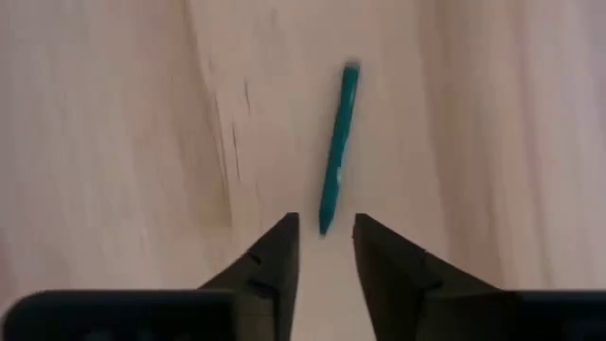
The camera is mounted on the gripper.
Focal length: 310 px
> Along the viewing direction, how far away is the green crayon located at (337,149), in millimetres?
Around 160 mm.
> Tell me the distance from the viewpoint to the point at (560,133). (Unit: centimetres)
Around 15.9 cm.
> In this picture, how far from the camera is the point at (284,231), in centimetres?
Around 8.8 cm.
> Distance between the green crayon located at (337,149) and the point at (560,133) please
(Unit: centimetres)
Around 11.7 cm.
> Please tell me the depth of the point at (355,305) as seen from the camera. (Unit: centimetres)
Around 16.4 cm.
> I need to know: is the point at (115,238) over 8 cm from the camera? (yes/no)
Yes.
